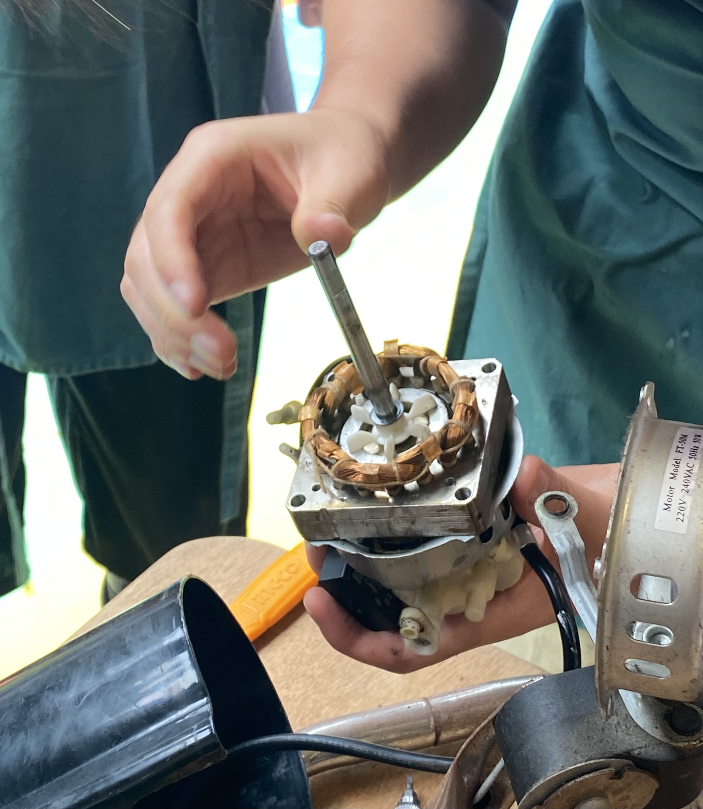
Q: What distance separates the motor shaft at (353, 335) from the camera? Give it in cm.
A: 43.9 centimetres
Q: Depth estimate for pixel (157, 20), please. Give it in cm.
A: 62.9 centimetres
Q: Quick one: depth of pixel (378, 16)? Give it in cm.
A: 55.0 centimetres
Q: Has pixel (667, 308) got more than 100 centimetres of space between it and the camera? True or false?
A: False
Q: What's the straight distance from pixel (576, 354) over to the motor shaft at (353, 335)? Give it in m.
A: 0.213 metres
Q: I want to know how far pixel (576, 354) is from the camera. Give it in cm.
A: 61.5 centimetres
